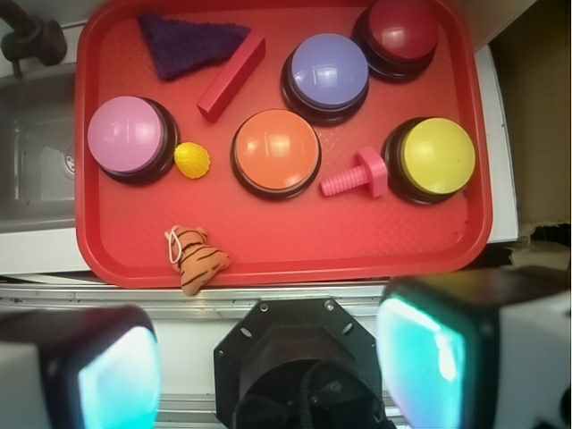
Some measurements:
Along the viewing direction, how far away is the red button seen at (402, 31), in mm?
about 263 millimeters
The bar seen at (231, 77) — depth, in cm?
about 26.4 centimeters
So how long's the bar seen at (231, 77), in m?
about 0.092 meters
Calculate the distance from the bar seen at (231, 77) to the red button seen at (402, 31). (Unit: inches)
about 6.5 inches
